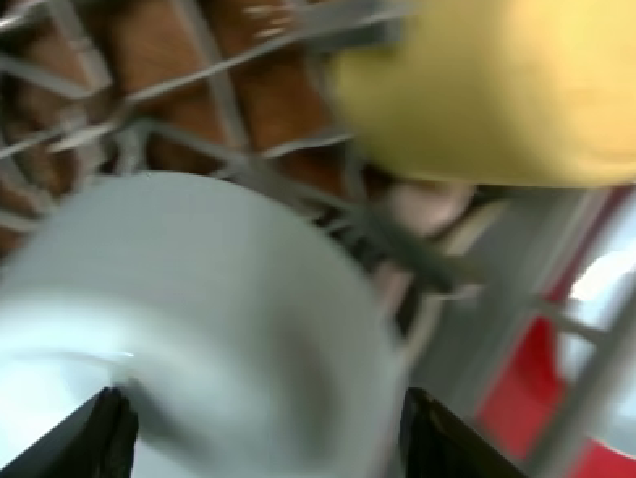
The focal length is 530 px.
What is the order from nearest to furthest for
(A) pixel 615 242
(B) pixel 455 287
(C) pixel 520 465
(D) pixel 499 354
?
1. (B) pixel 455 287
2. (C) pixel 520 465
3. (D) pixel 499 354
4. (A) pixel 615 242

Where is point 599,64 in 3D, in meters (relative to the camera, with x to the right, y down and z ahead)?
(0.056, -0.035, 0.109)

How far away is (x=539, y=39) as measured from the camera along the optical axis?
10.5 centimetres

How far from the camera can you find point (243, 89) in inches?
7.88

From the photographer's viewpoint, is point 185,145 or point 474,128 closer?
point 474,128

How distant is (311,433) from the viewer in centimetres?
10.1

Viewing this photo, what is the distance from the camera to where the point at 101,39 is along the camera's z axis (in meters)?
0.183

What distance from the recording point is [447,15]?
0.115 metres

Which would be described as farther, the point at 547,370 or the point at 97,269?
the point at 547,370

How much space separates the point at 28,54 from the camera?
0.571 feet

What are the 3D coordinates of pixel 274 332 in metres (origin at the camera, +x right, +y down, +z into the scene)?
(-0.009, 0.018, 0.101)

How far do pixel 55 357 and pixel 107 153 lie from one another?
0.353 ft

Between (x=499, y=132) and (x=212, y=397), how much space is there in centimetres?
7.9

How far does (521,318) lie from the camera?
193mm

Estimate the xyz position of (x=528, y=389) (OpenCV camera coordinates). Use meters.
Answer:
(0.110, 0.079, 0.289)

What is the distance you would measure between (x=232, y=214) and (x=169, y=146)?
91 mm

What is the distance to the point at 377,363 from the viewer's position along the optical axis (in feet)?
0.403

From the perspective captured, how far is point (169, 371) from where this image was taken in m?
0.091

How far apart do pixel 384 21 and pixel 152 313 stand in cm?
8.0

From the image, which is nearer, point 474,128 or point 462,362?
point 474,128

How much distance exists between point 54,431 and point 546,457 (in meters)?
0.147

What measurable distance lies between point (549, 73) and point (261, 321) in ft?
0.245

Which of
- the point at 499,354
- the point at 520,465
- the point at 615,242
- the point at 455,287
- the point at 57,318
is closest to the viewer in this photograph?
the point at 57,318
